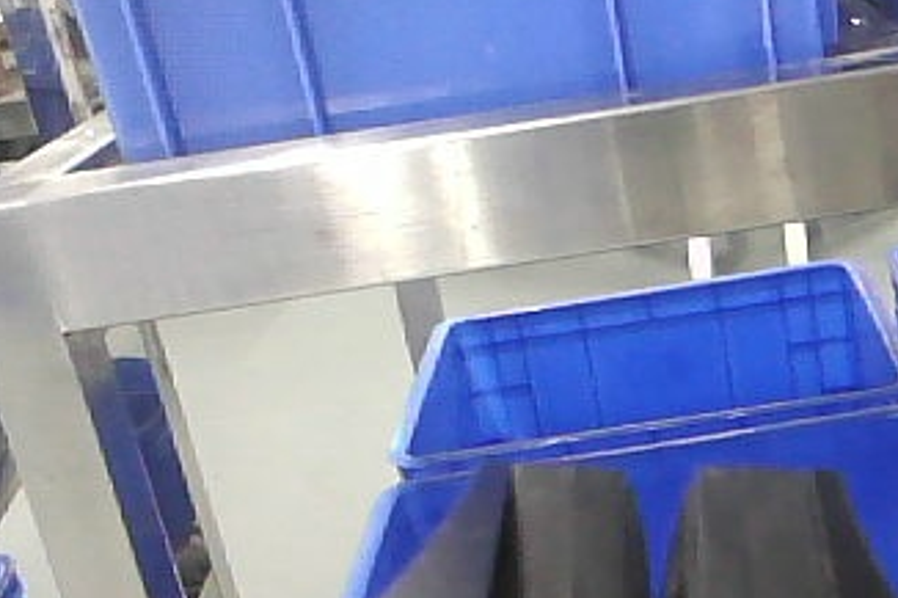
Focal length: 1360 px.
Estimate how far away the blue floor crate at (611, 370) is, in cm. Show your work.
True span ≈ 43.7 cm
Endpoints: (408, 403), (890, 327)
Span in the image = sqrt((890 - 408)^2 + (403 - 327)^2) = 488 px
Depth = focal length * true span / span in the image = 1360 * 43.7 / 488 = 121.8 cm
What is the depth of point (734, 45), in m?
0.586
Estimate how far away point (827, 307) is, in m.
1.344
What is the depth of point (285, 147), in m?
0.578
